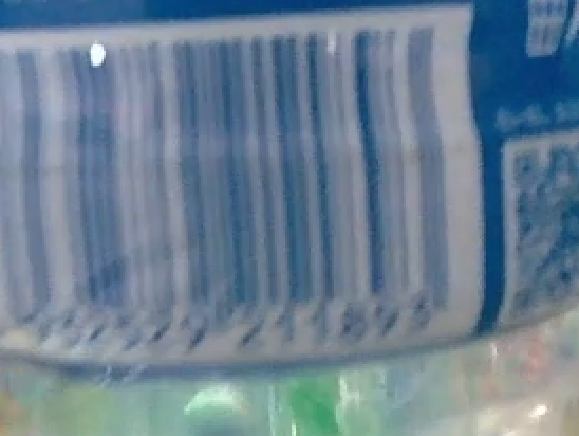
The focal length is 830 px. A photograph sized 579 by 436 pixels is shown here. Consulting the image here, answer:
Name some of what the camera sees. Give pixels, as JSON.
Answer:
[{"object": "clear plastic bottle", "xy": [244, 51]}]

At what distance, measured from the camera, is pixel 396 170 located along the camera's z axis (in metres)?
0.07

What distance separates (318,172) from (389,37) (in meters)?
0.01

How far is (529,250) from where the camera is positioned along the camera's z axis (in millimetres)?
72

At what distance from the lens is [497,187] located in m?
0.07

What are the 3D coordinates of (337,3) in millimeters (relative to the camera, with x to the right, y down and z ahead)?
(4, -16, 62)

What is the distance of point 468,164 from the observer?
6.8 centimetres

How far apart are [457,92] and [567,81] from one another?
0.01 metres

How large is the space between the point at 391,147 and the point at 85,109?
0.079 ft

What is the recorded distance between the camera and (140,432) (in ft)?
0.23

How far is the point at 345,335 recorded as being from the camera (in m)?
0.07

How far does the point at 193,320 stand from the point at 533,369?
31mm

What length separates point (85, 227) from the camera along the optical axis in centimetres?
6.5

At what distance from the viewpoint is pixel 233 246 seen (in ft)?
0.21

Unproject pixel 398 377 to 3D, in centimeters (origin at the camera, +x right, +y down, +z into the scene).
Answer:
(0.9, 1.3, 7.1)
